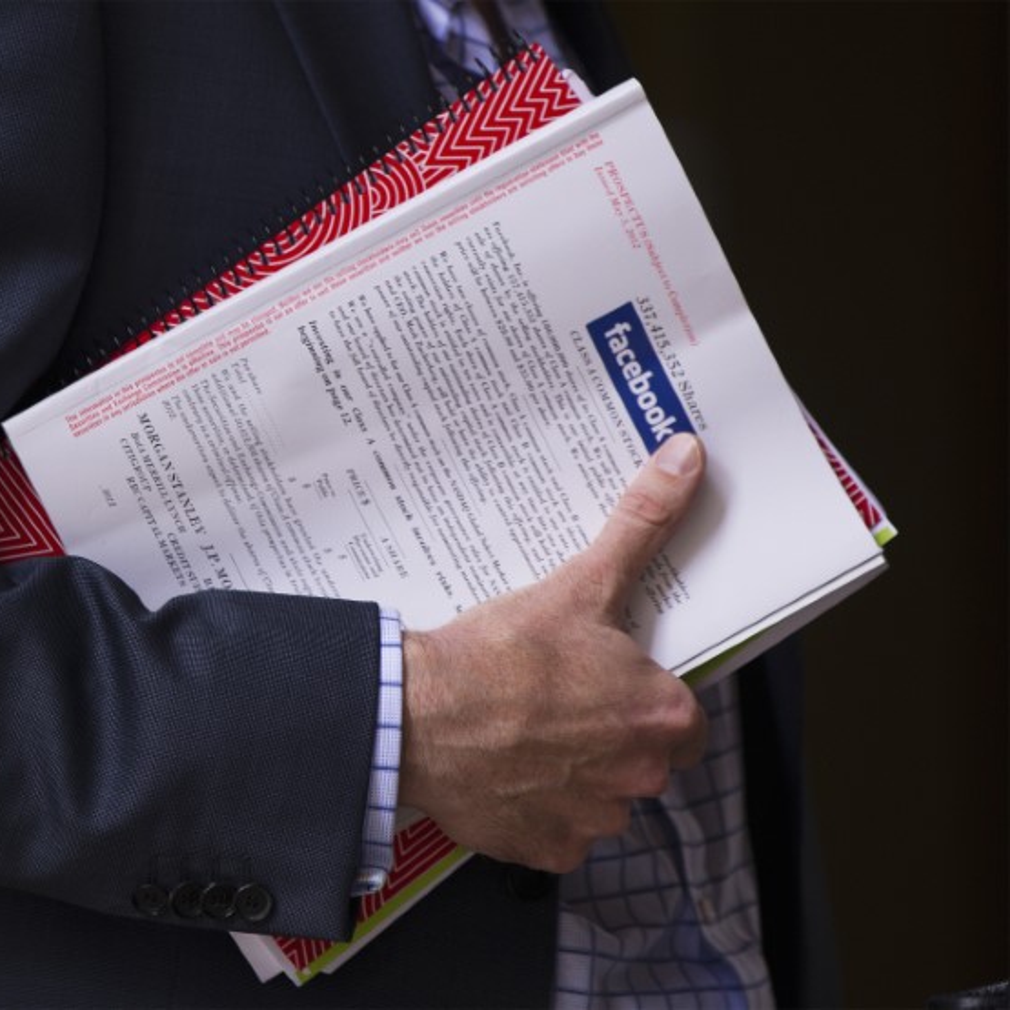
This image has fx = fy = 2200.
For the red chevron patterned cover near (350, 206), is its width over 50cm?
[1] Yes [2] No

2

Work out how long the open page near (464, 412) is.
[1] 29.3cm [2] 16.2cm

1

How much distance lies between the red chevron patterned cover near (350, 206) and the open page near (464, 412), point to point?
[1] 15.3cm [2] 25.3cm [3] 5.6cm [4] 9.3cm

4

